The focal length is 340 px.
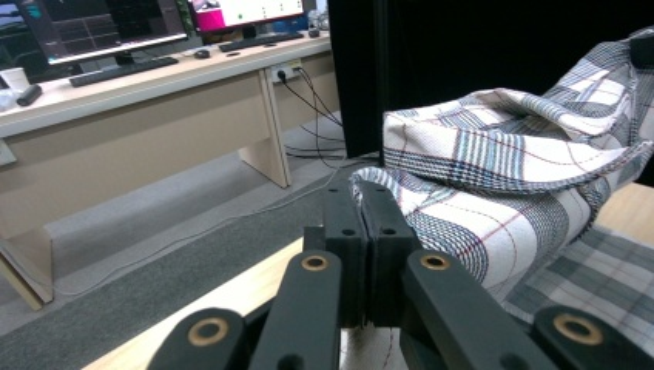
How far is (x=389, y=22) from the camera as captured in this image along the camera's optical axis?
138.7 cm

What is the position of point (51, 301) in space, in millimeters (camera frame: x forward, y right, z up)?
(1373, -1138, -480)

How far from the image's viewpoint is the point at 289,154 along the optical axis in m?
2.296

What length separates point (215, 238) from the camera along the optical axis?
161.3 centimetres

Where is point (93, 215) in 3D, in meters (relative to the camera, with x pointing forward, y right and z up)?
(1.917, -1.346, -0.170)

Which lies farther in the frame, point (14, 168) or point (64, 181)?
point (64, 181)

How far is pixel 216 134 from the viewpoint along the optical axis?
5.078ft

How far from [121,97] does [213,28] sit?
2.380 feet

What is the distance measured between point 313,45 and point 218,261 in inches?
44.28

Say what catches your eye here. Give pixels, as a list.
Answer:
- plaid cloth (463, 201)

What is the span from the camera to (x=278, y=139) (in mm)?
1779

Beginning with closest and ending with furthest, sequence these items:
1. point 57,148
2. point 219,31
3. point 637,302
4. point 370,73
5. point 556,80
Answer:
point 637,302
point 556,80
point 57,148
point 370,73
point 219,31

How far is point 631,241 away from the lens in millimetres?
396

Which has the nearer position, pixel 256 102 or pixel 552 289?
pixel 552 289

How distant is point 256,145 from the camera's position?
78.31 inches

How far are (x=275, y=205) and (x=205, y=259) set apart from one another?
1.512 feet

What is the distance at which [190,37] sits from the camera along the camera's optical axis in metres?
1.711

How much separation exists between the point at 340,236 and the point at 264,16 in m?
2.001
